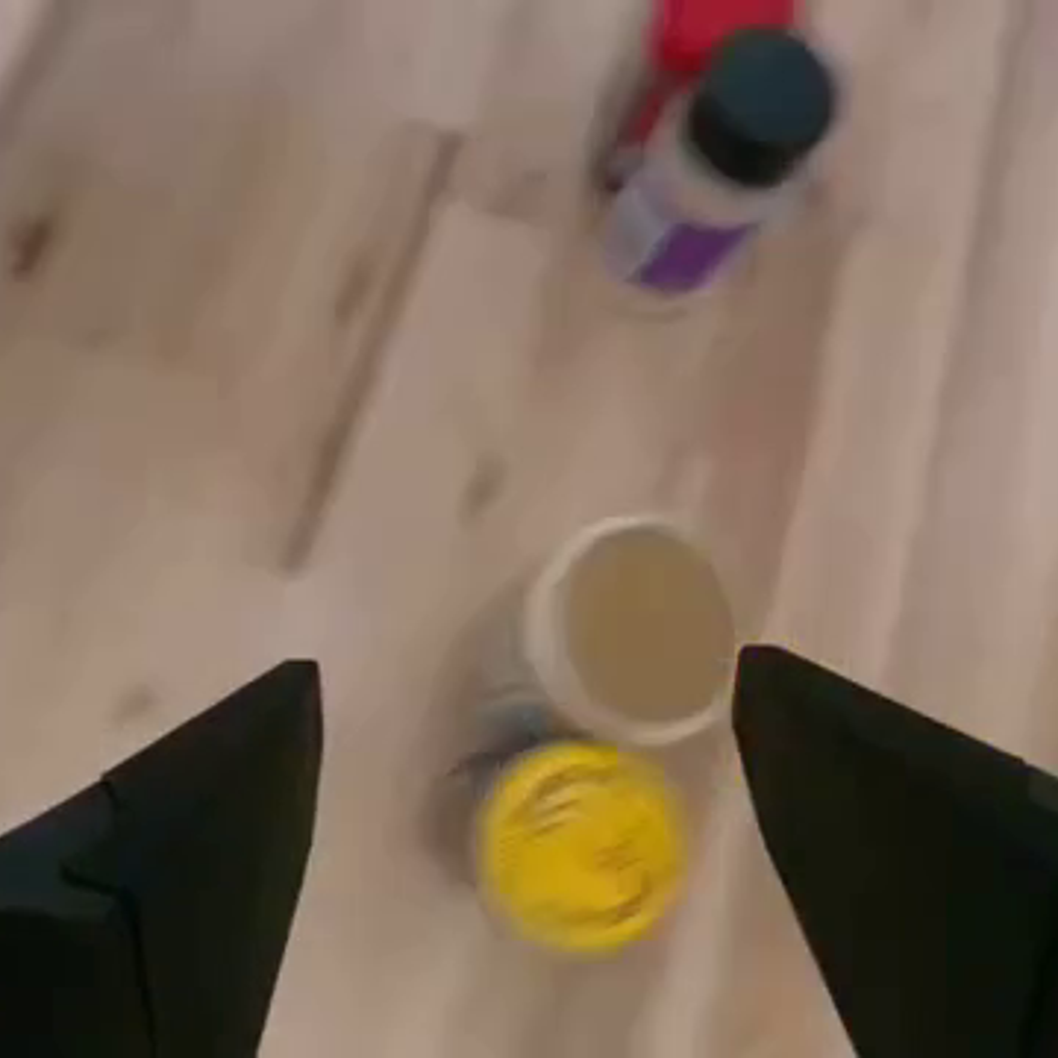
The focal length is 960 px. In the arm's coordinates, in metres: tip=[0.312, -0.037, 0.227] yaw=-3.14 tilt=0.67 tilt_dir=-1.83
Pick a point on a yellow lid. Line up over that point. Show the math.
Yellow lid: at (583, 824)
Where the gripper would land: (338, 783)
Offset right in the image ≈ 0.048 m
Offset up in the image ≈ -0.013 m
Image right, in the arm's axes = (cos(yaw), sin(yaw)) = (cos(-3.14), sin(-3.14)) = (-1.000, -0.002)
Image up, in the arm's axes = (-sin(yaw), cos(yaw)) = (0.002, -1.000)
Move = offset right * image right + offset up * image up = 0.048 * (-1.000, -0.002) + (-0.013) * (0.002, -1.000) = (-0.048, 0.013) m
Target = tip + move = (0.312, -0.037) + (-0.048, 0.013) = (0.264, -0.024) m
Length of the move = sqrt((-0.048)^2 + 0.013^2) = 0.050 m
Lined up to begin with (within 0.02 m)? 0.050 >= 0.02, so no
